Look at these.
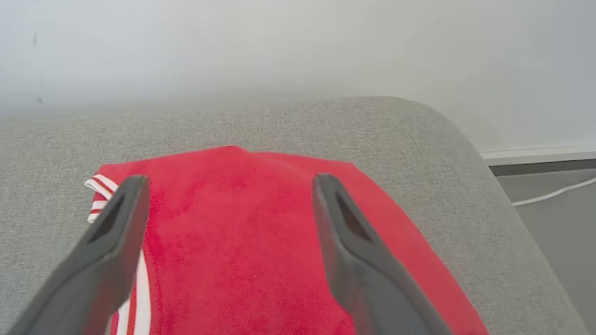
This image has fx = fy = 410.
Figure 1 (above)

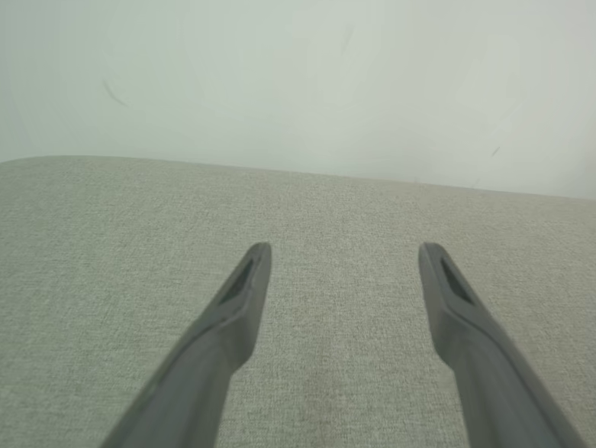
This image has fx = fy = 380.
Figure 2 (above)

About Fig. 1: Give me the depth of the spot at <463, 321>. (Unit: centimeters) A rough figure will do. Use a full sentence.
The picture puts the spot at <463, 321> at a depth of 23 cm.

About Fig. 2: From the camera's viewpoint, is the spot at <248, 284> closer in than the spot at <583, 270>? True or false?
true

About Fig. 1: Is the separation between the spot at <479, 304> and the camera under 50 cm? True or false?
true

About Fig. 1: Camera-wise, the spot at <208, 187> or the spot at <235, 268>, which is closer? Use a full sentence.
For the spot at <208, 187> versus the spot at <235, 268>, closer to the camera is the spot at <235, 268>.

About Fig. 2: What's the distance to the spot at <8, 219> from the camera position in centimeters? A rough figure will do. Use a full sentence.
The spot at <8, 219> has a depth from the camera of 29 cm.

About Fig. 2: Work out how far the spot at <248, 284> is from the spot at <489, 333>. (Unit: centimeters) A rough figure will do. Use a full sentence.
Measured in 3D, the distance from the spot at <248, 284> to the spot at <489, 333> is 5 cm.

